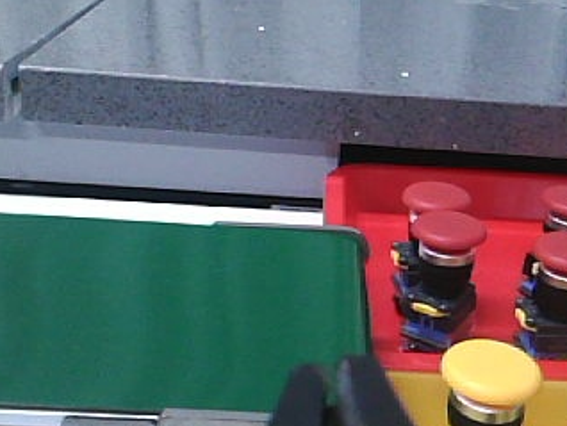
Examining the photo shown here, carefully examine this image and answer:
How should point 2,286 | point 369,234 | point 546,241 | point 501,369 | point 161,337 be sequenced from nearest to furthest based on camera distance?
point 501,369, point 161,337, point 2,286, point 546,241, point 369,234

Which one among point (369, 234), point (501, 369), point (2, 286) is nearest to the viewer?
point (501, 369)

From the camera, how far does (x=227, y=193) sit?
0.641 meters

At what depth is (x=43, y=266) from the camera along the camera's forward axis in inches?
15.79

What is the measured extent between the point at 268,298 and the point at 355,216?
23.5cm

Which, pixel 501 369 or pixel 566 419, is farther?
pixel 566 419

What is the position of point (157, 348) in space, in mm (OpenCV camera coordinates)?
(-49, 52, 346)

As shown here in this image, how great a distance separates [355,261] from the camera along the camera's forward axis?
419mm

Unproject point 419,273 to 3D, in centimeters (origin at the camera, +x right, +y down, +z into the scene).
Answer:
(7.1, 3.1, 45.3)

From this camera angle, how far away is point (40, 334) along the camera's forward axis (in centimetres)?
35.2

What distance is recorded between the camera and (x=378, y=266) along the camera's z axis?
555 millimetres

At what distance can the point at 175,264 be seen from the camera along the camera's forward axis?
1.338 ft

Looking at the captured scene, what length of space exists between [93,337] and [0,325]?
3.8 centimetres

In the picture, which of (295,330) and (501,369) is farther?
(295,330)

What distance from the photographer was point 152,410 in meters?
0.311

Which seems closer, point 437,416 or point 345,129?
point 437,416

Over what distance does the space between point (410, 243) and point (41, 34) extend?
35.3cm

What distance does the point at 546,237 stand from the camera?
1.417 ft

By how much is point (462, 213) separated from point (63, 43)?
0.352 meters

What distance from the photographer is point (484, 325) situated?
0.496 m

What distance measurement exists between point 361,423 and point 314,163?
0.534 meters

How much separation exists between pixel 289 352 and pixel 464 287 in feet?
0.440

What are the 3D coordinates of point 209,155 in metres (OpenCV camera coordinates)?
(-0.052, -0.041, 0.626)
